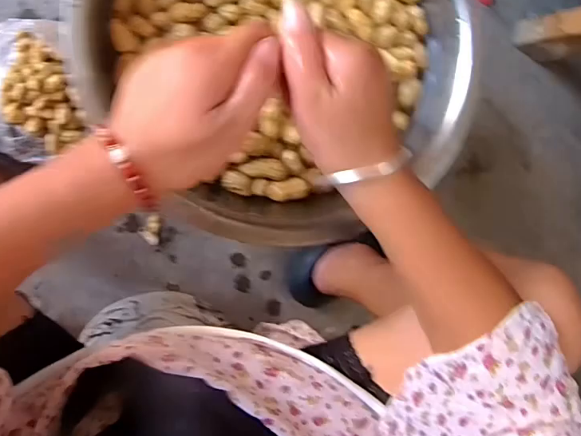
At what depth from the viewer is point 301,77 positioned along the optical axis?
0.871 ft

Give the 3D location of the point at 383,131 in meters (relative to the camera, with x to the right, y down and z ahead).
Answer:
(0.056, -0.050, 0.286)

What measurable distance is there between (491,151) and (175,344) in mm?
736

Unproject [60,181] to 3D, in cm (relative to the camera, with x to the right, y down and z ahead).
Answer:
(-12.2, -1.9, 24.1)

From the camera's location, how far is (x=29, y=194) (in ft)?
0.775

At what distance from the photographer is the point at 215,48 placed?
247mm

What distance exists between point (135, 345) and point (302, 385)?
13.9 centimetres

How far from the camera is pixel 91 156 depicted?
0.247m

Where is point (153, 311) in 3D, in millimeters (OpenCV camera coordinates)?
(-192, 135, 678)

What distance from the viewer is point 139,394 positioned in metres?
0.367

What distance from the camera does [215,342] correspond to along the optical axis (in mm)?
391

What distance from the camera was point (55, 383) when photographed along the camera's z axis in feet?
1.106

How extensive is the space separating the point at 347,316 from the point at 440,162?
0.470 metres

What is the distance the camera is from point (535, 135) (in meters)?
0.874

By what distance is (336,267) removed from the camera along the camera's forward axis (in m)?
0.743

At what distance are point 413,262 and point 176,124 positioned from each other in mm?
161
